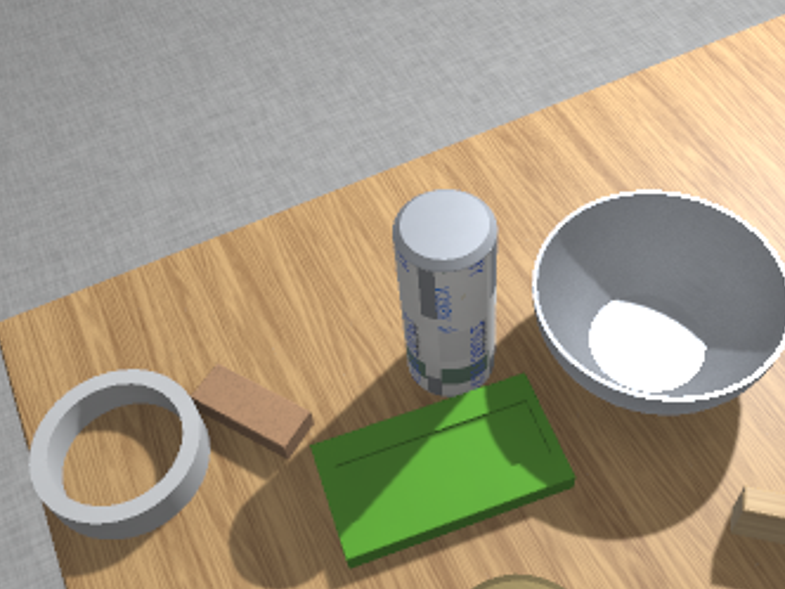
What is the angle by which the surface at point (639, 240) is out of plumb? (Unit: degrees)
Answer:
34°
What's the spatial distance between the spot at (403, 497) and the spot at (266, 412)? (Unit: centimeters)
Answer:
10 centimeters
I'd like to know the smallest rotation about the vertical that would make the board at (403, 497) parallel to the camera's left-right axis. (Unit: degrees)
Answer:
18°
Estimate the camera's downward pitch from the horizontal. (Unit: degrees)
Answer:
55°
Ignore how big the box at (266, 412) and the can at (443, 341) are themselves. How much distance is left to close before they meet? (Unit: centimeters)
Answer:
6 centimeters
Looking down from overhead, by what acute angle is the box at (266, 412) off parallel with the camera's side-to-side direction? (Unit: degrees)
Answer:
31°
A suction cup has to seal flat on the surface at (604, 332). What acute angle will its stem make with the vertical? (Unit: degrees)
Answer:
1°
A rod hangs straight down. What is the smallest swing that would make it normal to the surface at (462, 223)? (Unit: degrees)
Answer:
0°
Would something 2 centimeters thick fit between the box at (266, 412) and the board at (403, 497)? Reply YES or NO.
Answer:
NO
